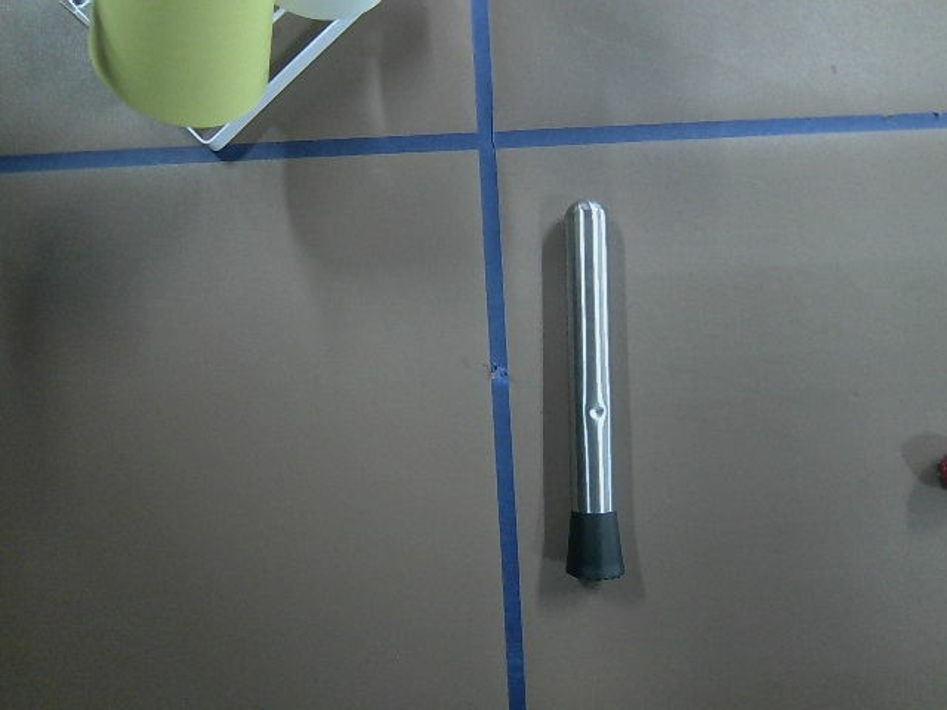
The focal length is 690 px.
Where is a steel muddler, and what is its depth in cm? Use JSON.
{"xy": [594, 400], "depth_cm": 37.5}
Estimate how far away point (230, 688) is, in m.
0.39
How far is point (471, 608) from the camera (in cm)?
39.2
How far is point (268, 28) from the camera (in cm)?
28.8
